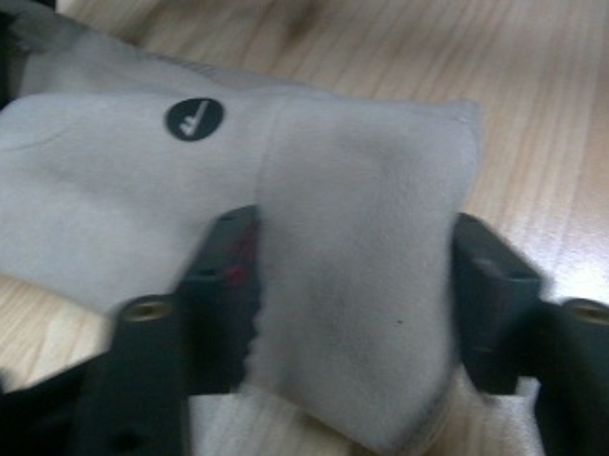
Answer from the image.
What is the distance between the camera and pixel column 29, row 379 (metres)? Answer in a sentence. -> Pixel column 29, row 379 lies at roughly 0.115 metres from the camera.
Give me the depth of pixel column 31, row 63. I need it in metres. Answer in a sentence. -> The distance from the camera to pixel column 31, row 63 is 0.125 metres.
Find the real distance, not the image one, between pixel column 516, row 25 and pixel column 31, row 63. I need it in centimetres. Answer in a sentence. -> Measured in 3D, the distance from pixel column 516, row 25 to pixel column 31, row 63 is 15.5 centimetres.
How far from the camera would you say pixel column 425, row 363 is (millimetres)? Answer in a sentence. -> The camera sees pixel column 425, row 363 at a depth of 81 millimetres.
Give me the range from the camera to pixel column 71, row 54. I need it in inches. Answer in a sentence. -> Pixel column 71, row 54 lies at roughly 5.2 inches from the camera.
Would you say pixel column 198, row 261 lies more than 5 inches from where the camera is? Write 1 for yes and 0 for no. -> 0
